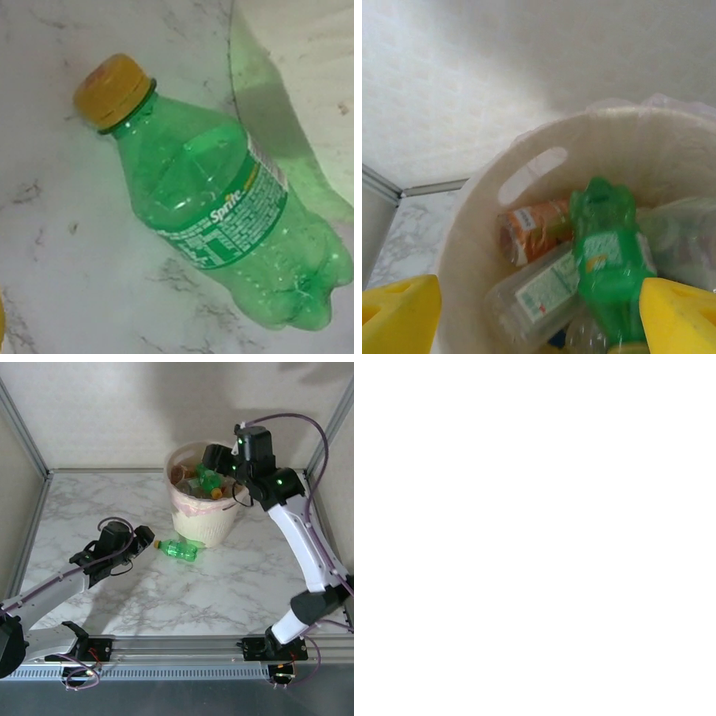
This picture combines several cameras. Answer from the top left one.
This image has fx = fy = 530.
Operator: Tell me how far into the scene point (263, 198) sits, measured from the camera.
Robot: about 0.225 m
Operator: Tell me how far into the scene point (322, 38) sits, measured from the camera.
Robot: about 0.234 m
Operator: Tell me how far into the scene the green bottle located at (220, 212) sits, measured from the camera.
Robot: about 0.218 m
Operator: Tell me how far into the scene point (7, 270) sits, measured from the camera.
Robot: about 0.220 m
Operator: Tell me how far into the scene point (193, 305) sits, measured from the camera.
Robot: about 0.286 m
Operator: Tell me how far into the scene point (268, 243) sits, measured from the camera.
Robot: about 0.230 m
